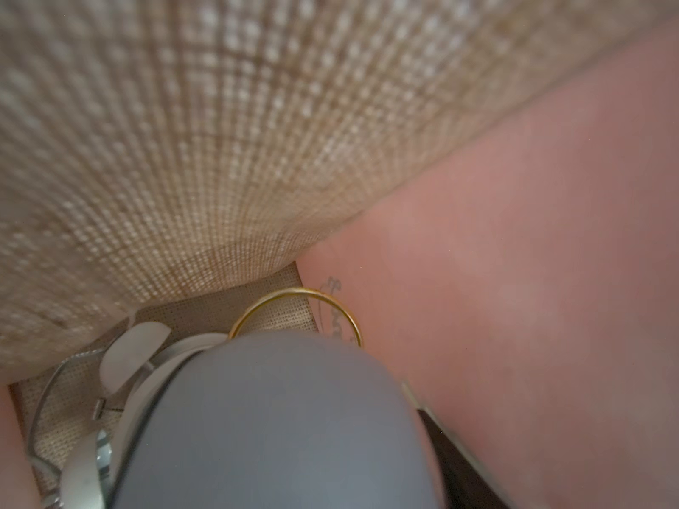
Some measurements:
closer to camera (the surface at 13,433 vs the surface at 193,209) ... surface at 193,209
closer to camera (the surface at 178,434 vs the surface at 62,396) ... surface at 178,434
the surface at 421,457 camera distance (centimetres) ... 7.1
